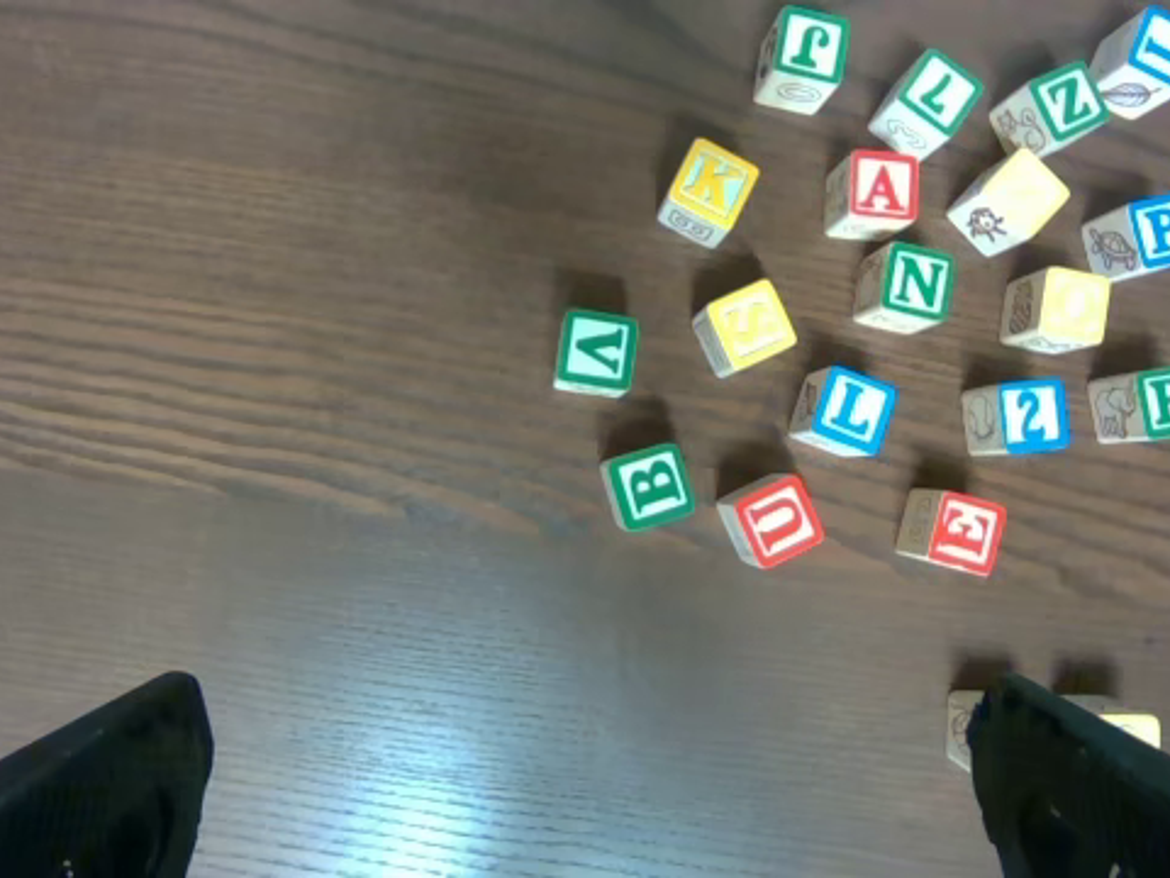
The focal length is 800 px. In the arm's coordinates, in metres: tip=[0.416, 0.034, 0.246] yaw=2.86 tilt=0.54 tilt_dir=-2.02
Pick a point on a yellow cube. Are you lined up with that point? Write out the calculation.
Yellow cube: pixel (742, 325)
Going straight down, the gripper lands at: (525, 561)
Error right in the image ~ 0.088 m
Error up in the image ~ 0.098 m
Image right, in the arm's axes = (cos(yaw), sin(yaw)) = (cos(2.86), sin(2.86)) = (-0.961, 0.278)
Image up, in the arm's axes = (-sin(yaw), cos(yaw)) = (-0.278, -0.961)
Move = error right * image right + error up * image up = 0.088 * (-0.961, 0.278) + 0.098 * (-0.278, -0.961) = (-0.112, -0.070) m
Target = tip + move = (0.416, 0.034) + (-0.112, -0.070) = (0.304, -0.036) m
Length of the move = sqrt((-0.112)**2 + (-0.070)**2) = 0.132 m
Lined up (within 0.02 m)? 0.132 >= 0.02, so no
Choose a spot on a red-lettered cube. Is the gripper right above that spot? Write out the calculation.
Red-lettered cube: pixel (769, 515)
Going straight down, the gripper lands at: (525, 561)
Error right in the image ~ 0.099 m
Error up in the image ~ 0.020 m
Image right, in the arm's axes = (cos(yaw), sin(yaw)) = (cos(2.86), sin(2.86)) = (-0.961, 0.278)
Image up, in the arm's axes = (-sin(yaw), cos(yaw)) = (-0.278, -0.961)
Move = error right * image right + error up * image up = 0.099 * (-0.961, 0.278) + 0.020 * (-0.278, -0.961) = (-0.101, 0.008) m
Target = tip + move = (0.416, 0.034) + (-0.101, 0.008) = (0.315, 0.042) m
Length of the move = sqrt((-0.101)**2 + 0.008**2) = 0.101 m
Lined up (within 0.02 m)? 0.101 >= 0.02, so no
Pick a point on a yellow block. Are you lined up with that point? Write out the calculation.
Yellow block: pixel (715, 179)
Going straight down, the gripper lands at: (525, 561)
Error right in the image ~ 0.077 m
Error up in the image ~ 0.160 m
Image right, in the arm's axes = (cos(yaw), sin(yaw)) = (cos(2.86), sin(2.86)) = (-0.961, 0.278)
Image up, in the arm's axes = (-sin(yaw), cos(yaw)) = (-0.278, -0.961)
Move = error right * image right + error up * image up = 0.077 * (-0.961, 0.278) + 0.160 * (-0.278, -0.961) = (-0.118, -0.132) m
Target = tip + move = (0.416, 0.034) + (-0.118, -0.132) = (0.298, -0.098) m
Length of the move = sqrt((-0.118)**2 + (-0.132)**2) = 0.177 m
Lined up (within 0.02 m)? 0.177 >= 0.02, so no
